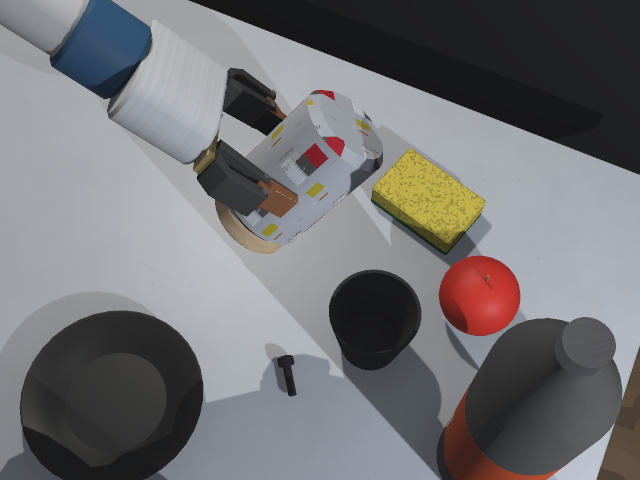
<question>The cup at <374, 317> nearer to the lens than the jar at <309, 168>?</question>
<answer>no</answer>
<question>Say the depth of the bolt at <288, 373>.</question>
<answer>About 77.8 cm.</answer>
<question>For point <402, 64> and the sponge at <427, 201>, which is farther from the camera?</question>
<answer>Point <402, 64> is the more distant one.</answer>
